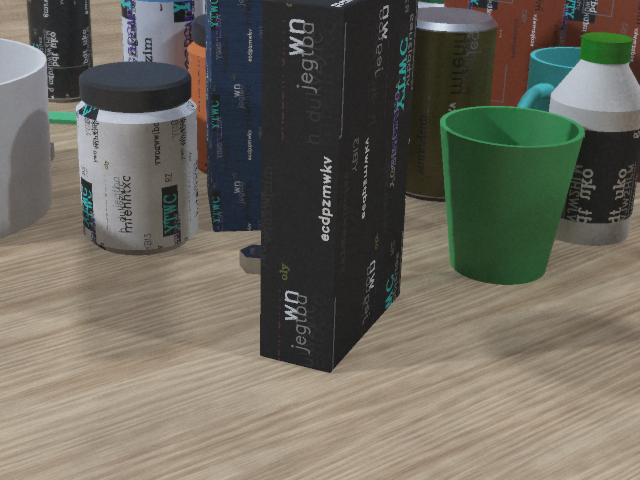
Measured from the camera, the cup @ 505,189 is 58.6 centimeters away.
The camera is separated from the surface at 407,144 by 56.2 centimeters.
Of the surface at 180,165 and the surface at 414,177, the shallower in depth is the surface at 180,165.
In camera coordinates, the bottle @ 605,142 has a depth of 64.7 centimeters.
